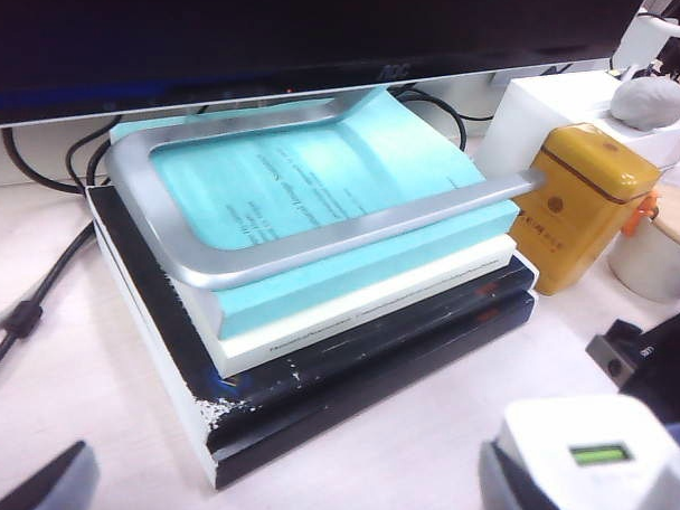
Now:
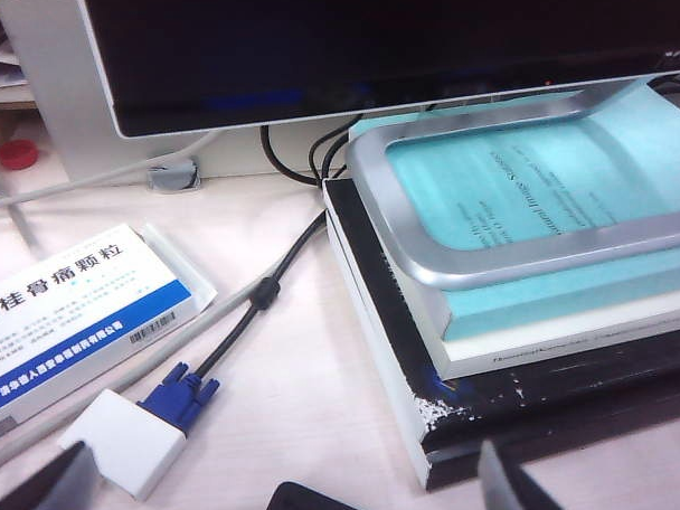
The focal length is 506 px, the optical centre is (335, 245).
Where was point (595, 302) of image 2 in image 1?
[353, 285]
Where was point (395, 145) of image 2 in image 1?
[160, 149]
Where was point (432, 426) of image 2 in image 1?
[214, 425]
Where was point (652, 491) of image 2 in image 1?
[414, 440]
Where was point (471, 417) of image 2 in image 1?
[252, 408]
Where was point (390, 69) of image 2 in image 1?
[128, 72]
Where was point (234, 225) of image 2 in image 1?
out of view
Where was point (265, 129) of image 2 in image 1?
[8, 132]
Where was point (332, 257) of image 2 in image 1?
[106, 271]
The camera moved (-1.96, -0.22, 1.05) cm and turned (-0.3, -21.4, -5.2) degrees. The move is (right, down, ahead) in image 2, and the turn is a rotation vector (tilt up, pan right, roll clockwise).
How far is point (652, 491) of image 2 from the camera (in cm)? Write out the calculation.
Match in image 1: (414, 440)
Lens distortion: small
Without the rotation = (414, 440) rotated by (0.3, 21.4, 5.2) degrees = (608, 480)
Parallax in x = 608 - 652 = -44 px
Pixels from centre = 608 - 335 = 273 px
Depth = (focal length × move right - pixels from centre × move ahead) / parallax = (506 × (-1.96) - 273 × 1.05) / (-44) = (-991.76 - 286.65) / (-44) = -1278.41 / (-44) = 29.1 cm
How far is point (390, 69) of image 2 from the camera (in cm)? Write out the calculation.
Match in image 1: (128, 72)
Lens distortion: small
Without the rotation = (128, 72) rotated by (0.3, 21.4, 5.2) degrees = (342, 73)
Parallax in x = 342 - 390 = -48 px
Pixels from centre = 342 - 335 = 7 px
Depth = (focal length × move right - pixels from centre × move ahead) / parallax = (506 × (-1.96) - 7 × 1.05) / (-48) = (-991.76 - 7.35) / (-48) = -999.11 / (-48) = 20.8 cm
